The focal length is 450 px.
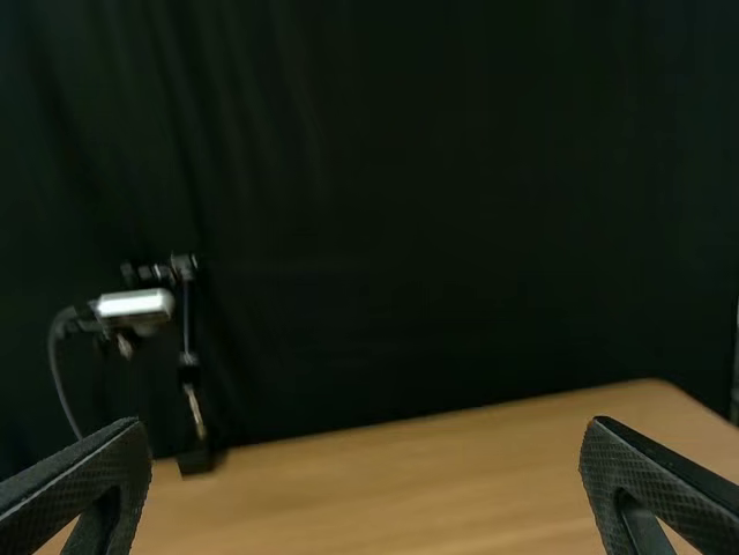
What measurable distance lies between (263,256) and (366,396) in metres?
0.292

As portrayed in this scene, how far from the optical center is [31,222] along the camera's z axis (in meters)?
0.660

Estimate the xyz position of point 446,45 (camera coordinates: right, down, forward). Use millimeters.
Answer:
(120, -334, 637)

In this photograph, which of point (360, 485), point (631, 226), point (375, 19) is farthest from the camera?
point (631, 226)

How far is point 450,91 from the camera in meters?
0.653

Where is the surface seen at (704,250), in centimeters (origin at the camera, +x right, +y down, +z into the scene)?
(55.7, -4.8, 72.0)

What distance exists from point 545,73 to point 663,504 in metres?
0.708

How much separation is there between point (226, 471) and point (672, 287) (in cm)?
75.7

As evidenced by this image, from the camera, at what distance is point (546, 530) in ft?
1.497

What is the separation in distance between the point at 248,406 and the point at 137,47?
569 millimetres

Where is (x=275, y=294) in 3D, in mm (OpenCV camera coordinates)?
(-138, 23, 716)

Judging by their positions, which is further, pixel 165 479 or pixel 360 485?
pixel 165 479

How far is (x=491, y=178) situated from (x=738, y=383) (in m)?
0.577

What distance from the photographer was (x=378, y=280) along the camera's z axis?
71.8cm

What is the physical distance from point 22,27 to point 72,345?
1.494 feet

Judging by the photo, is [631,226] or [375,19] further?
[631,226]

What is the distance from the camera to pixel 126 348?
0.565 metres

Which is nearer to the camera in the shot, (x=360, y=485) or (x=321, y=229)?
(x=360, y=485)

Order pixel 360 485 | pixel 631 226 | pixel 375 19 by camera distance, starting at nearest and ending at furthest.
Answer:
pixel 360 485, pixel 375 19, pixel 631 226

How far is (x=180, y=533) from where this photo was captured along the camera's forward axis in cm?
52.5

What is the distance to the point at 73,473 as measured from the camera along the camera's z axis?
0.072 metres

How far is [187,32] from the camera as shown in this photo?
0.613 m

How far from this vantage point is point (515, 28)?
0.634m
